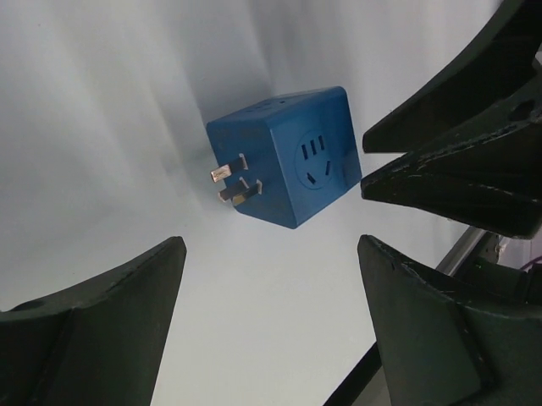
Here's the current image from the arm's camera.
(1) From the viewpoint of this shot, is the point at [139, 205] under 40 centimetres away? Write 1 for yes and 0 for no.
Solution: 1
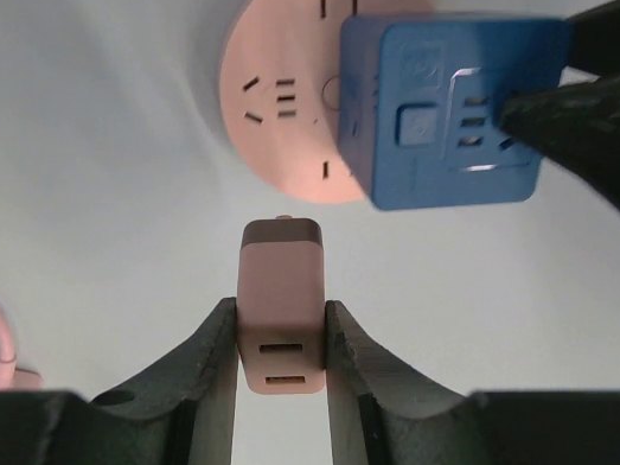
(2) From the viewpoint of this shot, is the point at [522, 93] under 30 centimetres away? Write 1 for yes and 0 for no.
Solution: 1
